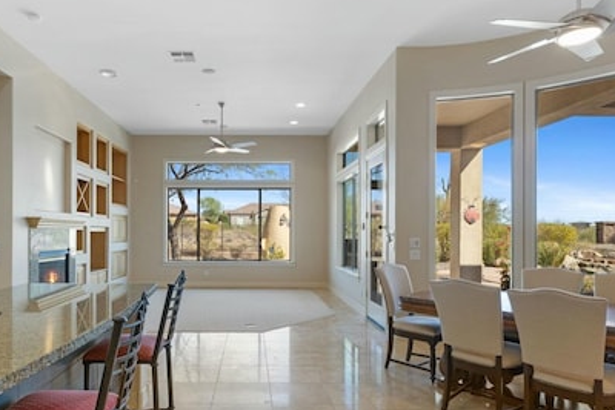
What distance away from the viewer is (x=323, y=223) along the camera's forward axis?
10.2 meters

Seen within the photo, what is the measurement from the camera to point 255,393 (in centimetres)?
356

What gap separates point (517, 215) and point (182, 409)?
13.0 ft

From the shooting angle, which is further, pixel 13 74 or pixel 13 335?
pixel 13 74

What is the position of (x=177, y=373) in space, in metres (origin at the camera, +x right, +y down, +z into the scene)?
(-1.20, 1.55, 3.94)

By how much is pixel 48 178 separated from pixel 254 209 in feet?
16.9

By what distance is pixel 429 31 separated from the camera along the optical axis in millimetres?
4955

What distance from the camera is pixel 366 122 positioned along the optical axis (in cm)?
683

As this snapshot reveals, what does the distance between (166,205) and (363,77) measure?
5.38 meters

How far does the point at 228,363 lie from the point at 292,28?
11.3 ft

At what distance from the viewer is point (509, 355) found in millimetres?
3316

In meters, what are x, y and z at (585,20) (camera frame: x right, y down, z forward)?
(1.73, -1.16, 3.21)

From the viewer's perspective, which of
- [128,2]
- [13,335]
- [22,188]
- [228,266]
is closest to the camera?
[13,335]

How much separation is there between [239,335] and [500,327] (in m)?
3.21

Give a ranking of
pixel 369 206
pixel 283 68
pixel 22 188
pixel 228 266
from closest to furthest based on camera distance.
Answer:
pixel 22 188
pixel 283 68
pixel 369 206
pixel 228 266

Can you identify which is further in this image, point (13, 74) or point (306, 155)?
point (306, 155)

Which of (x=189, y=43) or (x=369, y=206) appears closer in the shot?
(x=189, y=43)

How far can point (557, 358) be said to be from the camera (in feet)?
9.32

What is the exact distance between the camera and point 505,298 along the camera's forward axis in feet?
13.1

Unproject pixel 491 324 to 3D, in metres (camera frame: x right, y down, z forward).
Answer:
(1.21, 0.81, 3.18)

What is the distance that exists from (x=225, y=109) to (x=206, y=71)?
77.1 inches

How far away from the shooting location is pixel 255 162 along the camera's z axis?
32.9ft

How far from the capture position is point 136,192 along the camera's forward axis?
31.5ft
